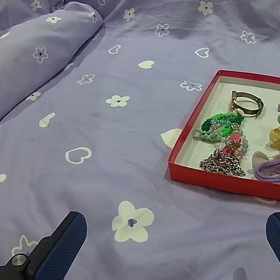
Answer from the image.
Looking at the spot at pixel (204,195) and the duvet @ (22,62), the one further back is the duvet @ (22,62).
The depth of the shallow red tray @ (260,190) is 0.192 m.
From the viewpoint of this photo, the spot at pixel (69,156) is 0.294 m away.
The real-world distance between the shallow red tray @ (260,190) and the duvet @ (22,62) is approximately 0.537 m.
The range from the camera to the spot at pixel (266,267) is 0.120 m.
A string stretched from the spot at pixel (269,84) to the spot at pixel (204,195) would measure 0.303 m.
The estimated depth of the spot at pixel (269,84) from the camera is 0.371 m.
